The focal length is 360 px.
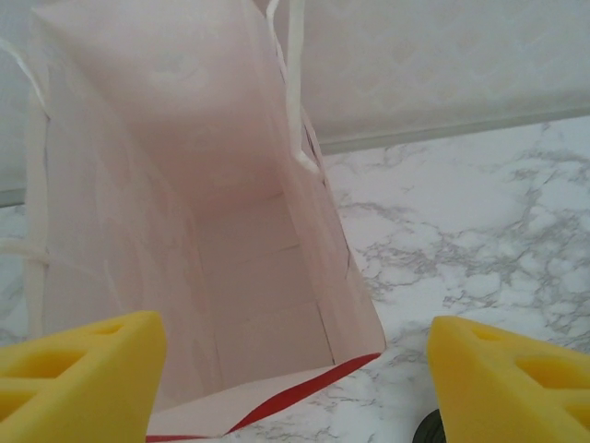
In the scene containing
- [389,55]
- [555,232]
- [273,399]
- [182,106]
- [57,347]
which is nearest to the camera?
[57,347]

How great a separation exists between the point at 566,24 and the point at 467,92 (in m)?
0.102

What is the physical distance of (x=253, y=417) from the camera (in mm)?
110

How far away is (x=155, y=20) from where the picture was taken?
0.211 meters

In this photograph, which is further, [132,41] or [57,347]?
[132,41]

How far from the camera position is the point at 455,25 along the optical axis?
1.087ft

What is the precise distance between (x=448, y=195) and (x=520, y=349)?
37.4 centimetres

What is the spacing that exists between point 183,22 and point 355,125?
0.276 meters

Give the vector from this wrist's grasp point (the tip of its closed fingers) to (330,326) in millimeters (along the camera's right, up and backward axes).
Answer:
(36, -77, -268)

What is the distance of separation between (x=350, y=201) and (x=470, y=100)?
0.191 m

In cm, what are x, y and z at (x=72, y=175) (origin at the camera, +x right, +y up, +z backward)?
(-11.0, 2.2, -17.7)

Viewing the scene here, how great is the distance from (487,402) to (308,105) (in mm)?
377

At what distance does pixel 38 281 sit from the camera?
0.129 m

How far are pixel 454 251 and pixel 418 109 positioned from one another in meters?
0.176

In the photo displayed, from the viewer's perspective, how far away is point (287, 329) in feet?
1.202

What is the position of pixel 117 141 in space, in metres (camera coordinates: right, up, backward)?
(-0.121, 0.054, -0.247)

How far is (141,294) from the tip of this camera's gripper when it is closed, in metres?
0.149

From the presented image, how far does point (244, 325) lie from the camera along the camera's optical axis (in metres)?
0.372

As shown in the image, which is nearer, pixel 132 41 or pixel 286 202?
pixel 132 41

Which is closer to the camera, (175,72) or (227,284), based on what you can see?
(175,72)

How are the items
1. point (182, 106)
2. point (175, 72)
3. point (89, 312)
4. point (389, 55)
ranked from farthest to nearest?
point (389, 55) → point (182, 106) → point (175, 72) → point (89, 312)

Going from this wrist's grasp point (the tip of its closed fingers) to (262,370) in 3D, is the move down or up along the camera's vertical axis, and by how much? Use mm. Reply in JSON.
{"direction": "down", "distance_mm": 118}

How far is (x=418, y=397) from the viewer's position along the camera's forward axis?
0.332m

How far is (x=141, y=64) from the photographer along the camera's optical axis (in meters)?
0.233

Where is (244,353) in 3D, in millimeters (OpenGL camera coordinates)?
(-49, -134, -360)

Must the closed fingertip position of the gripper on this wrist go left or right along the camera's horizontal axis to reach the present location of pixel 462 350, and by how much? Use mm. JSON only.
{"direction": "right", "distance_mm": 35}

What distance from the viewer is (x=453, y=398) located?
81mm
